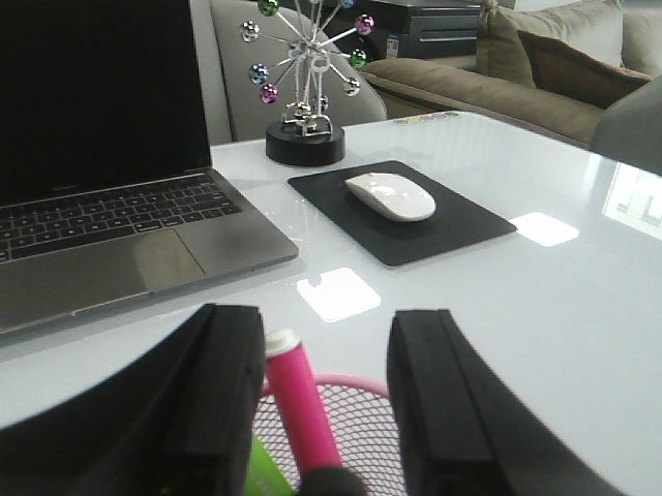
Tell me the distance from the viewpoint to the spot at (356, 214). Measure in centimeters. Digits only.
51.9

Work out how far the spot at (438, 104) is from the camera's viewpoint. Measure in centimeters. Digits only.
143.2

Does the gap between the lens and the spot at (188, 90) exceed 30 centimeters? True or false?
True.

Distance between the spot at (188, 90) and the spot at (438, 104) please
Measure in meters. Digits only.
1.013

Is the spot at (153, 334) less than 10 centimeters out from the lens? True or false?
False.

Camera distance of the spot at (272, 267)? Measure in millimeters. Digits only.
426

